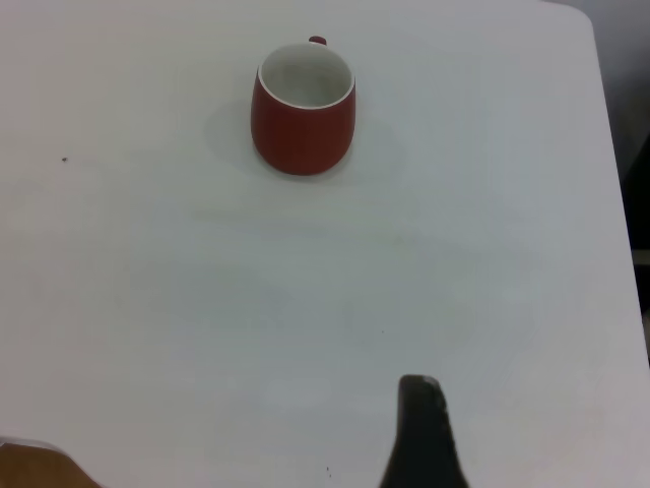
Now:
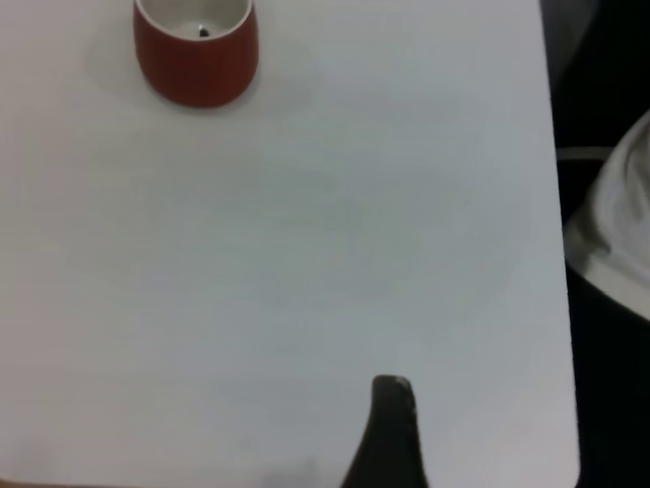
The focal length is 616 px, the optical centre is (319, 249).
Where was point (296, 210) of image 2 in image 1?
[377, 266]
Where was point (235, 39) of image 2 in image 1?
[336, 112]
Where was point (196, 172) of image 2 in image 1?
[289, 227]
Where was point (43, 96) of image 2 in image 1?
[165, 157]
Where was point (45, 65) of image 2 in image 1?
[169, 134]
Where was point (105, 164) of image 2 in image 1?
[211, 215]
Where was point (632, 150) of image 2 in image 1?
out of view
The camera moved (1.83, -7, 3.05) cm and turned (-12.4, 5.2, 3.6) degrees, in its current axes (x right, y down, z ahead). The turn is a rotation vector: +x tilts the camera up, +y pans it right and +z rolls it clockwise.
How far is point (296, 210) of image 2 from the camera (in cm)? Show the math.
Match in image 1: (377, 266)
Lens distortion: small
Corrected for the turn = (377, 266) rotated by (12.4, -5.2, -3.6) degrees = (318, 130)
Shift in y = 130 − 210 = -80 px
Pixels from centre = 130 − 249 = -119 px
Depth = (focal length × move down − pixels from centre × move ahead) / shift = (616 × (-7) − (-119) × 3.05) / (-80) = (-4312 − (-362.95)) / (-80) = -3949.05 / (-80) = 49.4 cm
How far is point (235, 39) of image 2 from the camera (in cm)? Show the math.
Match in image 1: (336, 112)
Lens distortion: small
Corrected for the turn = (336, 112) rotated by (12.4, -5.2, -3.6) degrees = (265, -37)
Shift in y = -37 − 39 = -76 px
Pixels from centre = -37 − 249 = -286 px
Depth = (focal length × move down − pixels from centre × move ahead) / shift = (616 × (-7) − (-286) × 3.05) / (-76) = (-4312 − (-872.3)) / (-76) = -3439.7 / (-76) = 45.3 cm
